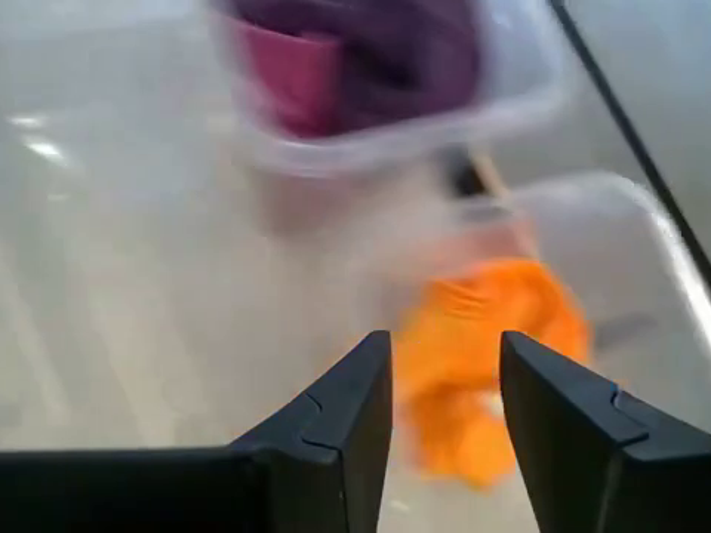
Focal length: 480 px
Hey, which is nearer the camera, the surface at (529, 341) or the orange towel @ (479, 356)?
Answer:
the surface at (529, 341)
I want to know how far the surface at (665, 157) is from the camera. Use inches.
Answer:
48.7 inches
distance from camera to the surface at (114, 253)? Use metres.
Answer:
0.328 metres
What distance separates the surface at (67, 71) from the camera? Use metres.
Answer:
0.354 metres
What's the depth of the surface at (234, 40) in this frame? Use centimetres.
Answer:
26.1 centimetres
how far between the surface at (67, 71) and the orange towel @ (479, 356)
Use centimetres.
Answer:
33.2 centimetres
